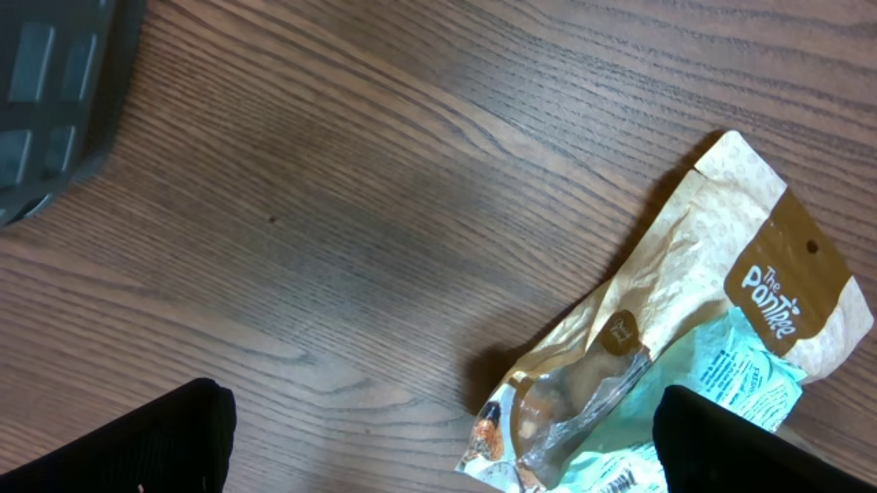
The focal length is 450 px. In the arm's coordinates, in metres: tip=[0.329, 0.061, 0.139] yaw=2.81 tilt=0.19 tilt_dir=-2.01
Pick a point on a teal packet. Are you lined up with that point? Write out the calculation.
Teal packet: pixel (720, 362)
Where the gripper would land: (432, 239)
Error right in the image ≈ 0.129 m
Error up in the image ≈ -0.043 m
Image right, in the arm's axes = (cos(yaw), sin(yaw)) = (cos(2.81), sin(2.81)) = (-0.946, 0.326)
Image up, in the arm's axes = (-sin(yaw), cos(yaw)) = (-0.326, -0.946)
Move = error right × image right + error up × image up = 0.129 × (-0.946, 0.326) + (-0.043) × (-0.326, -0.946) = (-0.108, 0.083) m
Target = tip + move = (0.329, 0.061) + (-0.108, 0.083) = (0.221, 0.144) m
Length of the move = √((-0.108)² + 0.083²) = 0.136 m
Lined up (within 0.02 m)? 0.136 ≥ 0.02, so no
